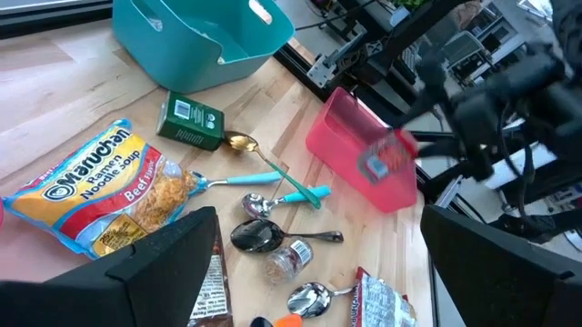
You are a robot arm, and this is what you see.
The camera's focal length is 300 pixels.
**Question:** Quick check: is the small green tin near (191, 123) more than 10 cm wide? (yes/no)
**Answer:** No.

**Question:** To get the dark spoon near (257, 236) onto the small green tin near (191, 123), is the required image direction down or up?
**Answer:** up

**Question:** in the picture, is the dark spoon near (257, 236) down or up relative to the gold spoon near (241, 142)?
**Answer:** down

